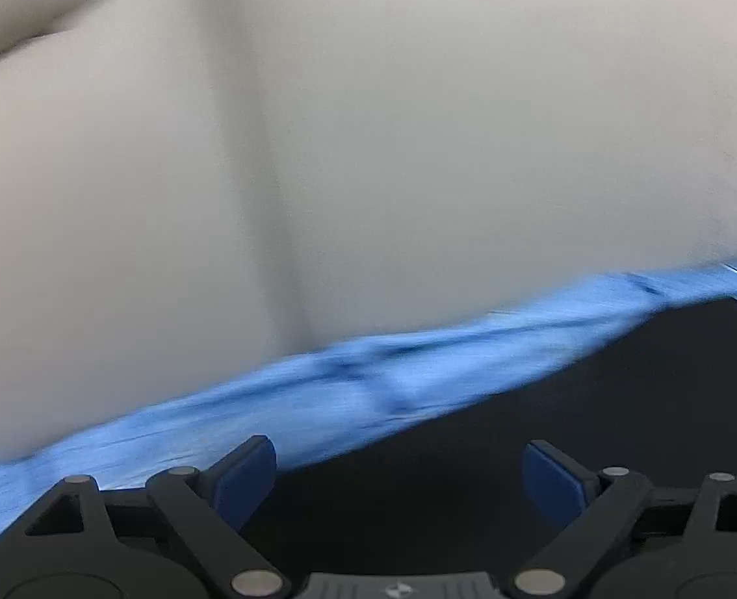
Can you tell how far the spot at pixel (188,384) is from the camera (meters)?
0.276 m
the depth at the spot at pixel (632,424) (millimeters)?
224 mm
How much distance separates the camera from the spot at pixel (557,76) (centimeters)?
24.5 cm
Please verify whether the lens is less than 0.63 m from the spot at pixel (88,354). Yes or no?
Yes
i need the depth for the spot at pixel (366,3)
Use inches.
9.0 in
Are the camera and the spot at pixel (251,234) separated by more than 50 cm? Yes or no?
No
